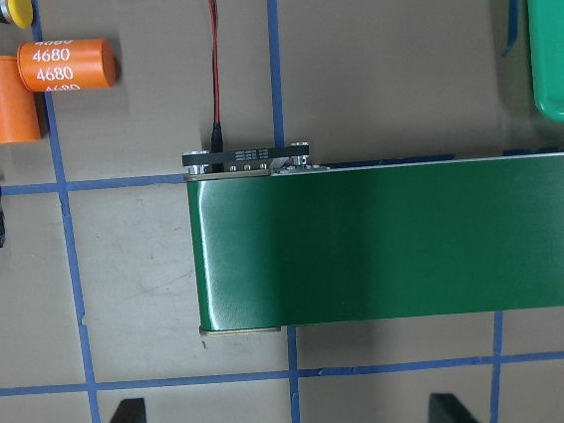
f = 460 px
The actual length of the orange cylinder @ x=62, y=65 is close to 0.090 m.
The real-world width of the orange cylinder @ x=62, y=65 is close to 0.046 m.
The camera sees the long dark green conveyor belt at a depth of 0.441 m.
